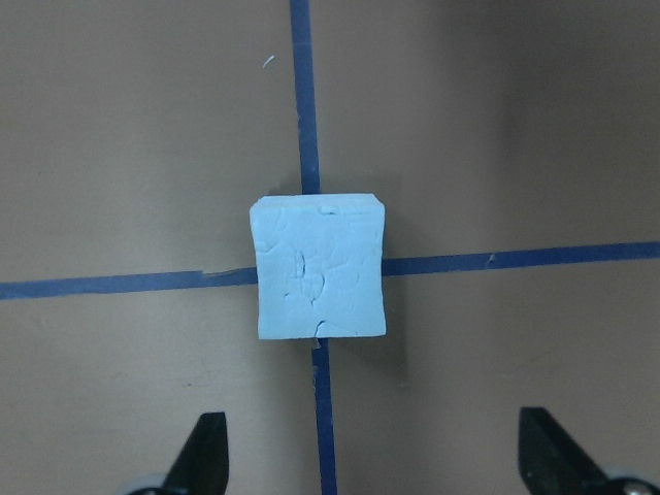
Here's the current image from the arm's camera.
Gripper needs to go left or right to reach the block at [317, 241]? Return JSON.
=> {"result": "left"}
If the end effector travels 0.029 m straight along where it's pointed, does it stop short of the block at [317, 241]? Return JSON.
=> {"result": true}
